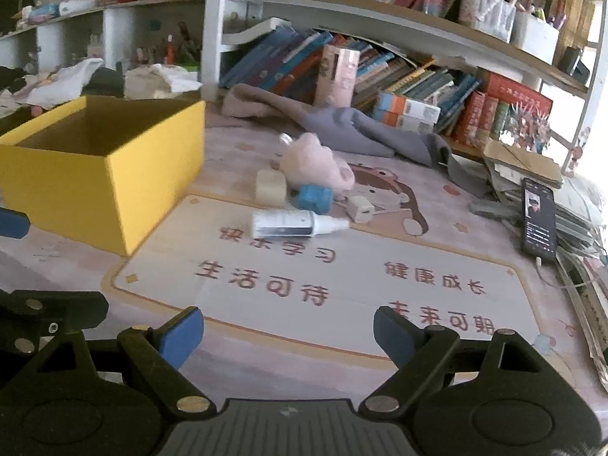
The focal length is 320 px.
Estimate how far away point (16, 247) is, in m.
0.301
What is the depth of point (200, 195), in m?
0.439
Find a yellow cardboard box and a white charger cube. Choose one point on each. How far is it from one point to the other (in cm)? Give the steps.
Yellow cardboard box: at (95, 170), depth ≈ 25.8 cm
White charger cube: at (358, 207), depth ≈ 41.8 cm
Difference across the image ≈ 27.4 cm
Depth difference = 41.8 - 25.8 = 16.0 cm
Total distance = √(difference across the image² + depth difference²) = √(27.4² + 16.0²) = 31.7 cm
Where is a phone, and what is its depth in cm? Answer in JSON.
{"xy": [538, 198], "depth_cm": 44.9}
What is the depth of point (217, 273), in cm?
32.4
